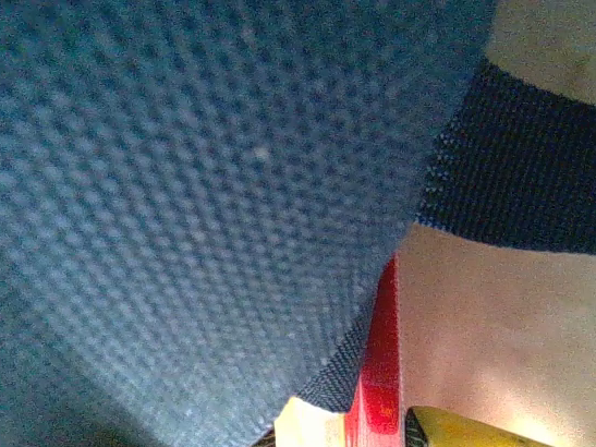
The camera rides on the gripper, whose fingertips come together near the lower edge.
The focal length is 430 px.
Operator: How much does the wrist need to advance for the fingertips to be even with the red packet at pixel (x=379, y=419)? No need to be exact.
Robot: The red packet at pixel (x=379, y=419) is 0.01 meters ahead.
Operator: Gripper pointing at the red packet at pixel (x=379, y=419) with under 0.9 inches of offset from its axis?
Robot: yes
